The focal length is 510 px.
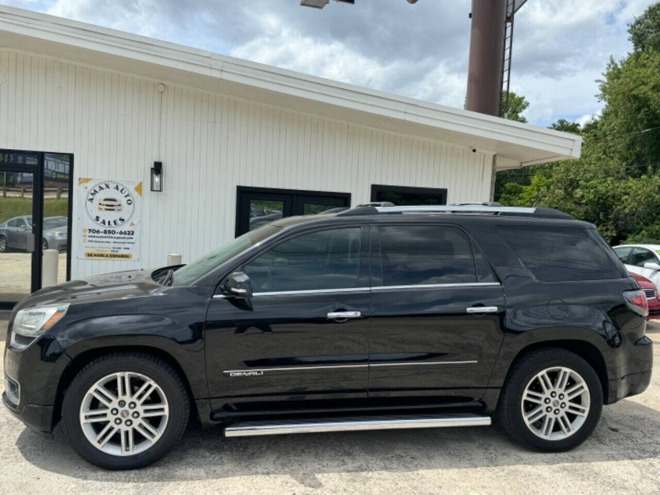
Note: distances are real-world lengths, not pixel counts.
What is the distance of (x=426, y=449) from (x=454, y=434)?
1.39 feet

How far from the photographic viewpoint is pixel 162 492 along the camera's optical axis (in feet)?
10.4

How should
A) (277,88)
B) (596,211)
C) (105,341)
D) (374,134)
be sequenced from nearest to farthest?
1. (105,341)
2. (277,88)
3. (374,134)
4. (596,211)

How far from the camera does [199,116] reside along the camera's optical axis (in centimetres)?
847

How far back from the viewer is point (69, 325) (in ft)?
11.1

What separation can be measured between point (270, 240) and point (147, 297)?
95 centimetres

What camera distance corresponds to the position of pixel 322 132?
890 centimetres

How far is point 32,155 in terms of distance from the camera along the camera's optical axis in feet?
26.5

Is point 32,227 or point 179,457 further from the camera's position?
point 32,227

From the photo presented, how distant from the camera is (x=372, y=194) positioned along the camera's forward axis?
9.18 metres

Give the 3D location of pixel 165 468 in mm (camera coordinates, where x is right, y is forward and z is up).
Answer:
(-1128, 3494, -1518)

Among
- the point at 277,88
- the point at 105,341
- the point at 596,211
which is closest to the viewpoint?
the point at 105,341

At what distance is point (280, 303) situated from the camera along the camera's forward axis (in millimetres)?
3578

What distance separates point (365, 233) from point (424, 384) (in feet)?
3.96

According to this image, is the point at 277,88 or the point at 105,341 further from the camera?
the point at 277,88

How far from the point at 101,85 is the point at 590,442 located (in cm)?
817

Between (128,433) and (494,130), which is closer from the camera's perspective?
(128,433)

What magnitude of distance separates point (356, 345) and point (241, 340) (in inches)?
32.0

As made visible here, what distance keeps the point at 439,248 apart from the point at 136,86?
6.41 m

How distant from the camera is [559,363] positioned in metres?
3.90

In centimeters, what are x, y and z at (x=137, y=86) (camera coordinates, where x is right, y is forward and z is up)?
(-312, 824, 261)

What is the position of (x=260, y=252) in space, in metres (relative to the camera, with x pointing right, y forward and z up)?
(-0.51, 3.72, -0.04)

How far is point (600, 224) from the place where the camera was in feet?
78.9
